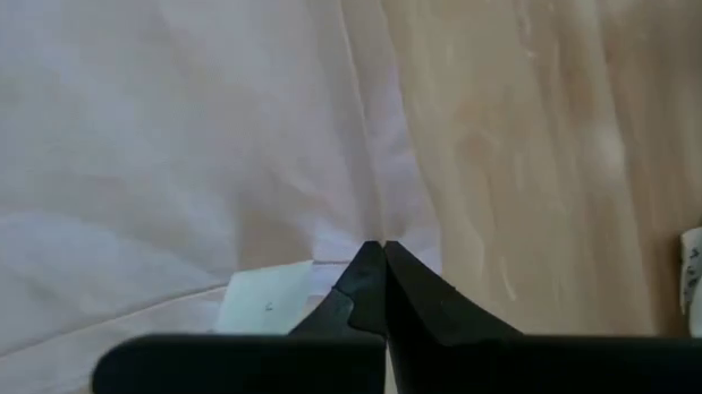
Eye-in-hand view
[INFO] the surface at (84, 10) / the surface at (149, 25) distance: 0.018 m
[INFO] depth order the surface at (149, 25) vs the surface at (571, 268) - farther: the surface at (571, 268)
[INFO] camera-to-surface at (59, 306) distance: 0.116 m
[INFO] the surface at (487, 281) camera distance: 0.159 m
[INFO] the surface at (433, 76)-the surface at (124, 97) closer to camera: the surface at (124, 97)
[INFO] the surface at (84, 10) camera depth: 0.113 m
